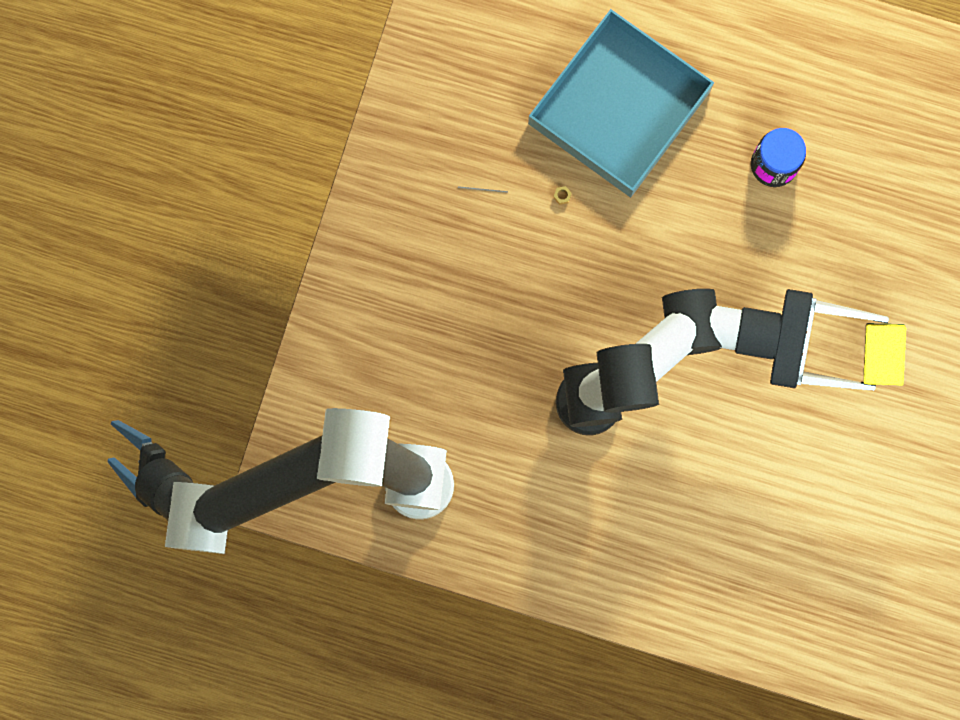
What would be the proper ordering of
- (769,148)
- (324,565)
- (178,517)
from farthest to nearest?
(324,565) → (769,148) → (178,517)

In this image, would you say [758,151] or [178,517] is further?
[758,151]

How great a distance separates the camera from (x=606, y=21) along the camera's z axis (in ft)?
9.657

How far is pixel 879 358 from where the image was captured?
105.32 inches

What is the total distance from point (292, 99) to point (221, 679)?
122.8 centimetres

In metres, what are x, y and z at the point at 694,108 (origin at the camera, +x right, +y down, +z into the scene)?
(0.346, -0.406, 2.895)

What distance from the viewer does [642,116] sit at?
9.645 ft

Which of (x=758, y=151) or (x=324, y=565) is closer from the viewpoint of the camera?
(x=758, y=151)

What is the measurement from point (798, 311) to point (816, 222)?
0.986 feet

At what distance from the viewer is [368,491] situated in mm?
2857

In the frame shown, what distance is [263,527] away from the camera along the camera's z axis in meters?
2.850

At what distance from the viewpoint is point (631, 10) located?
9.740 ft

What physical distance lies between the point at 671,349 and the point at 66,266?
5.364 feet

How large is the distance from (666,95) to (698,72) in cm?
7.0

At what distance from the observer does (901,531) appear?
2.845m

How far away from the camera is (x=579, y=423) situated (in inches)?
108.20

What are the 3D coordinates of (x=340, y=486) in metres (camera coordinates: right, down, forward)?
(-0.222, 0.202, 2.859)
